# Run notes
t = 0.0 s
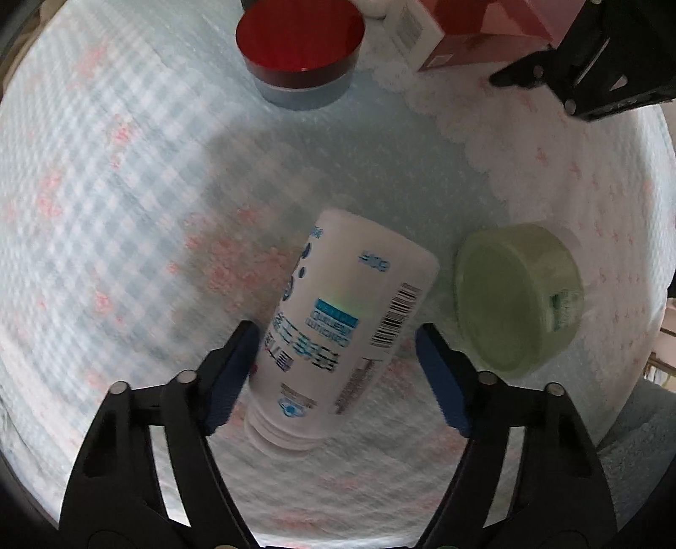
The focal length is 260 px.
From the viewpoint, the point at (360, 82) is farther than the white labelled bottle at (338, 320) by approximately 0.03 metres.
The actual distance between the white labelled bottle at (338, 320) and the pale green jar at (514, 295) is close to 0.07 metres.
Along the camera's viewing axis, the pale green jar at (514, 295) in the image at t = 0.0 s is 0.08 metres out.
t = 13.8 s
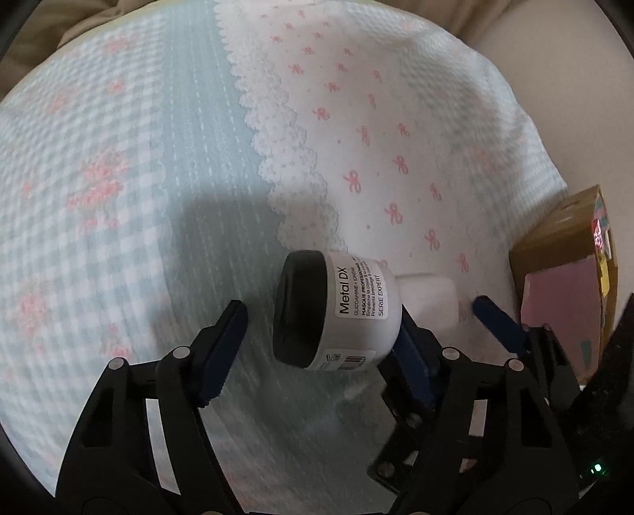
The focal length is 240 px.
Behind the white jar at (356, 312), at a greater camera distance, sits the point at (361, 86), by 0.10 metres.
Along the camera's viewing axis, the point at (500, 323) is 0.13 metres out.
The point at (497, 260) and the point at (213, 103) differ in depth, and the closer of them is the point at (213, 103).
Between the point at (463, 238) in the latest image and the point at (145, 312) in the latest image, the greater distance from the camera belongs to the point at (463, 238) in the latest image.
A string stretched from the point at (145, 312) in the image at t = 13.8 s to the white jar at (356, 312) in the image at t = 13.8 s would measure 0.10 metres.
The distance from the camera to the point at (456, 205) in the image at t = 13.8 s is 0.17 metres.
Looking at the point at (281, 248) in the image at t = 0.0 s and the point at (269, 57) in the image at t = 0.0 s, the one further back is the point at (281, 248) in the image at t = 0.0 s.
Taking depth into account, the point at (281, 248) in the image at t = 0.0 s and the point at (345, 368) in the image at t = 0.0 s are 0.06 metres apart.
